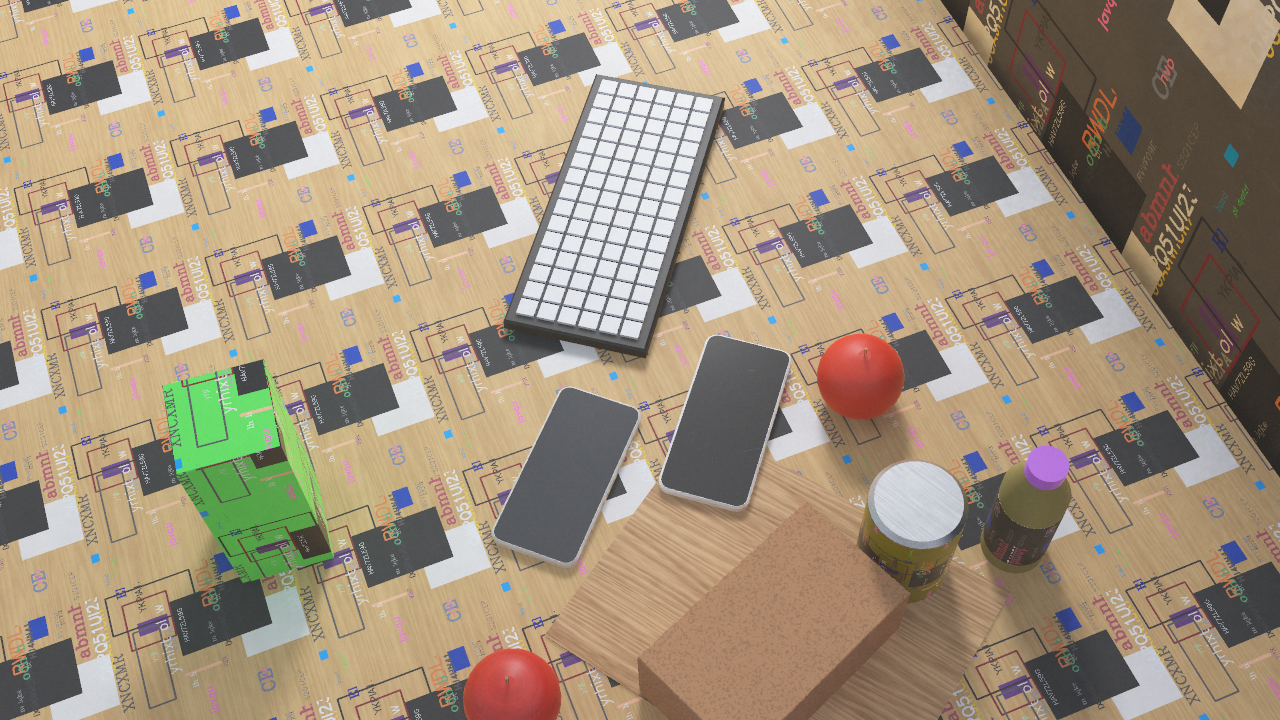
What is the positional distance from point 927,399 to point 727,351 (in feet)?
0.58

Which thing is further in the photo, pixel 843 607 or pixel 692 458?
pixel 692 458

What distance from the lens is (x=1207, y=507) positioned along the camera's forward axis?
1.21 meters

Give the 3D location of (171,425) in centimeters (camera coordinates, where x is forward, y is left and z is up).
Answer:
(105.5, 33.3, -4.7)

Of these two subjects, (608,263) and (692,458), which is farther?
(608,263)

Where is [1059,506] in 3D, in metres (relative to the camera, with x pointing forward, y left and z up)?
(1.100, -0.311, -0.109)

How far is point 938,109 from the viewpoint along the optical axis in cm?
144.2

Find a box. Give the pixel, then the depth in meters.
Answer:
(247, 470), 1.057 meters

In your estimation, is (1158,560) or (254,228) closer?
(1158,560)

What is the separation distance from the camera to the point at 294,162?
142.5cm

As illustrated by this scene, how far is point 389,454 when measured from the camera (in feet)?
4.12

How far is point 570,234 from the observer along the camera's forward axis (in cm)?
135.4

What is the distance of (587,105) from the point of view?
1436 millimetres

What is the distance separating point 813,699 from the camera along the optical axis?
42.77 inches

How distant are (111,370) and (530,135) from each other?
1.457 feet

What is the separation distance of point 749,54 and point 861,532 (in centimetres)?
56.1

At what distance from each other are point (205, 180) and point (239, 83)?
0.12 meters

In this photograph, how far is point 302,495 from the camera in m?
1.11
